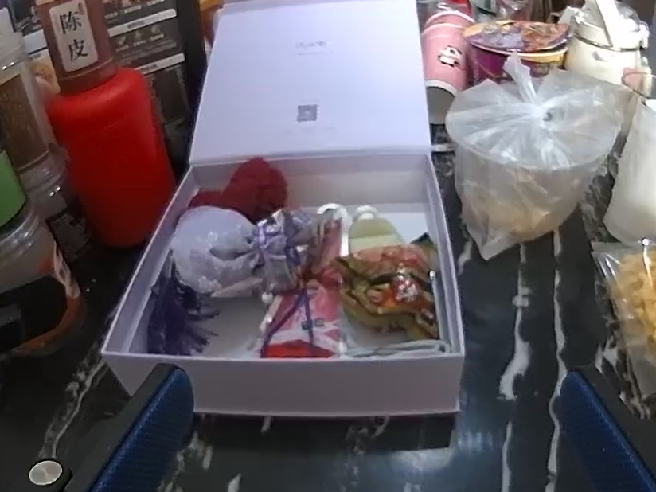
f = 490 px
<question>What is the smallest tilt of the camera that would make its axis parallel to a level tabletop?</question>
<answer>roughly 41°</answer>
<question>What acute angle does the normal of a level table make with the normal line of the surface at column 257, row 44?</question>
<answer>roughly 28°</answer>
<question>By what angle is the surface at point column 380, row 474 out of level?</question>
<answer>roughly 0°</answer>
